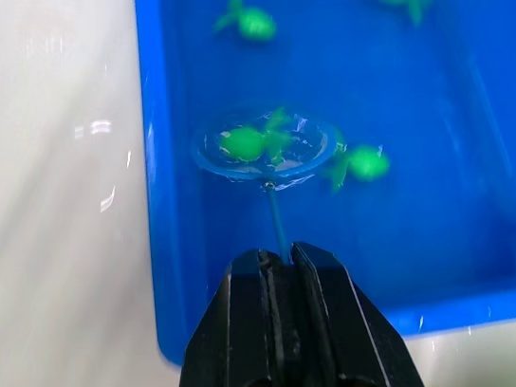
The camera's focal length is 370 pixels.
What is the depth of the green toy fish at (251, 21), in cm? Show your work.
Real size ≈ 3.2 cm
Opposite edges: (225, 15), (275, 27)
Size in pixels = √((275 - 225)² + (27 - 15)²) = 51 px
Distance = focal length · real size / size in pixels = 370 · 3.2 / 51 = 23.2 cm
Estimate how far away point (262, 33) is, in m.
0.216
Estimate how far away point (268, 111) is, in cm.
20.2
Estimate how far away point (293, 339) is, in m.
0.064
